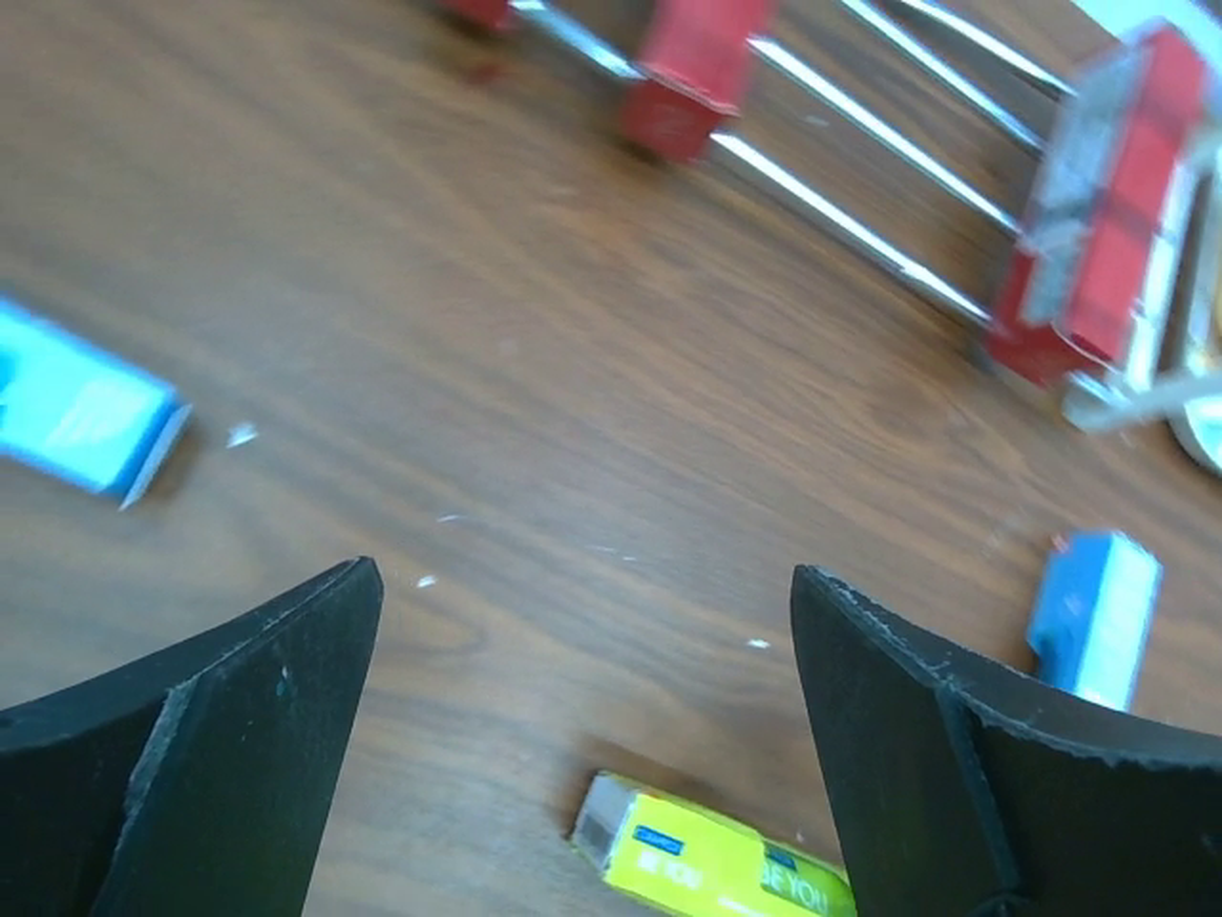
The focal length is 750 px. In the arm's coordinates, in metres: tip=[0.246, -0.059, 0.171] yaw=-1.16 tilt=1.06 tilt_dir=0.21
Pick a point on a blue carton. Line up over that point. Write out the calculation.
Blue carton: pixel (86, 419)
Going straight down, the gripper lands at: (461, 595)
Error right in the image ≈ -0.124 m
Error up in the image ≈ 0.053 m
Image right, in the arm's axes = (cos(yaw), sin(yaw)) = (cos(-1.16), sin(-1.16)) = (0.399, -0.917)
Image up, in the arm's axes = (-sin(yaw), cos(yaw)) = (0.917, 0.399)
Move = error right · image right + error up · image up = -0.124 · (0.399, -0.917) + 0.053 · (0.917, 0.399) = (-0.001, 0.135) m
New position = tip + move = (0.246, -0.059) + (-0.001, 0.135) = (0.245, 0.076) m
Length of the move = √((-0.001)² + 0.135²) = 0.135 m
Lined up to begin with (within 0.02 m)? 0.135 ≥ 0.02, so no
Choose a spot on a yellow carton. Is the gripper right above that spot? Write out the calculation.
Yellow carton: pixel (690, 860)
Going straight down, the gripper lands at: (461, 595)
Error right in the image ≈ 0.083 m
Error up in the image ≈ -0.096 m
Image right, in the arm's axes = (cos(yaw), sin(yaw)) = (cos(-1.16), sin(-1.16)) = (0.399, -0.917)
Image up, in the arm's axes = (-sin(yaw), cos(yaw)) = (0.917, 0.399)
Move = error right · image right + error up · image up = 0.083 · (0.399, -0.917) + (-0.096) · (0.917, 0.399) = (-0.055, -0.114) m
New position = tip + move = (0.246, -0.059) + (-0.055, -0.114) = (0.191, -0.173) m
Length of the move = √((-0.055)² + (-0.114)²) = 0.127 m
Lined up (within 0.02 m)? 0.127 ≥ 0.02, so no
